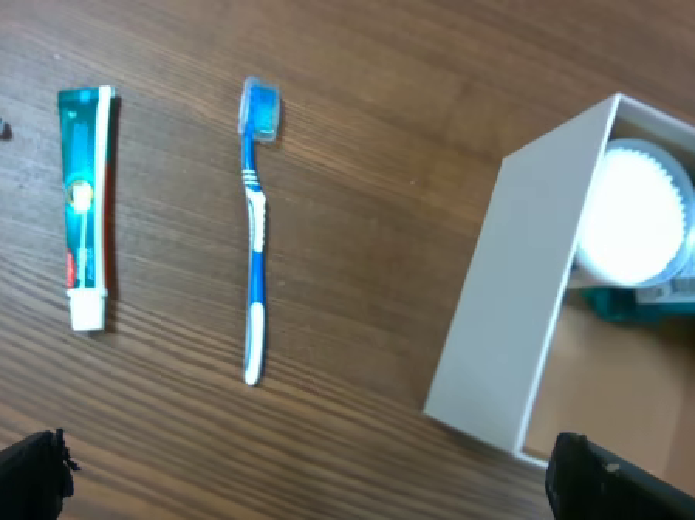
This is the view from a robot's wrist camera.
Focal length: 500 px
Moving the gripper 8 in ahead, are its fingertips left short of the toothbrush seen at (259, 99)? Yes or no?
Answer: Yes
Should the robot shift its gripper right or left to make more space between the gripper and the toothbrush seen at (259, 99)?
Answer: right
